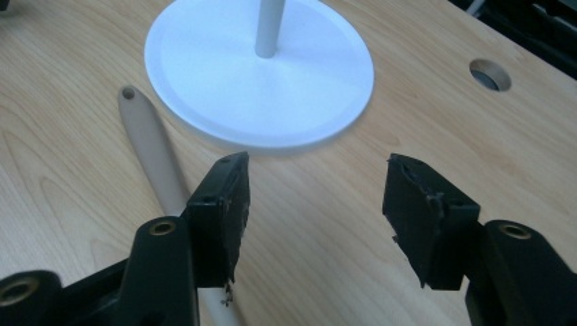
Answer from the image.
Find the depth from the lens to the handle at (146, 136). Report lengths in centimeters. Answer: Around 21.8cm
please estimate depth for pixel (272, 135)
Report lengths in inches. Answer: Around 9.1in
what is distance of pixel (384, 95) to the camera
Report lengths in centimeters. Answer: Around 28.6cm
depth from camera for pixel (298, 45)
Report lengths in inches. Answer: Around 11.2in
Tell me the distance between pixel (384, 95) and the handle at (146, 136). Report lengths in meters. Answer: Around 0.214m
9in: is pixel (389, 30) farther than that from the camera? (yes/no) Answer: Yes
